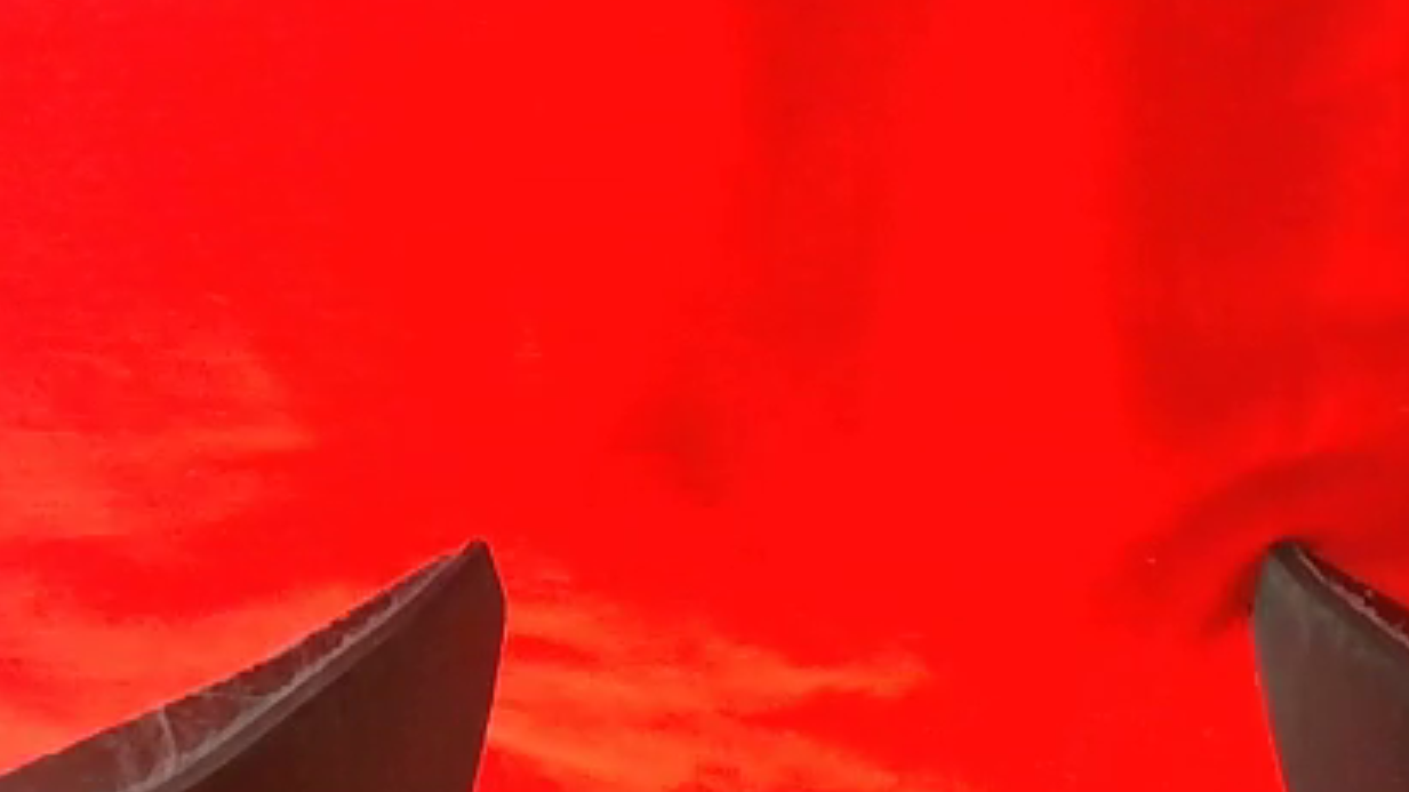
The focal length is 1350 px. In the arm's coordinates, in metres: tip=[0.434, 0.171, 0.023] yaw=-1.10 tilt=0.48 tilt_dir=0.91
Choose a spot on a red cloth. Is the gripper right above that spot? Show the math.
Red cloth: at (1359, 80)
Going straight down, the gripper lands at: (889, 552)
Gap right in the picture ≈ 0.044 m
Gap up in the picture ≈ 0.056 m
Picture right, in the arm's axes = (cos(yaw), sin(yaw)) = (cos(-1.10), sin(-1.10)) = (0.454, -0.891)
Picture up, in the arm's axes = (-sin(yaw), cos(yaw)) = (0.891, 0.454)
Move = gap right · picture right + gap up · picture up = 0.044 · (0.454, -0.891) + 0.056 · (0.891, 0.454) = (0.070, -0.014) m
Target = tip + move = (0.434, 0.171) + (0.070, -0.014) = (0.504, 0.157) m
Distance to move = √(0.070² + (-0.014)²) = 0.071 m
Lined up (within 0.02 m)? 0.071 ≥ 0.02, so no
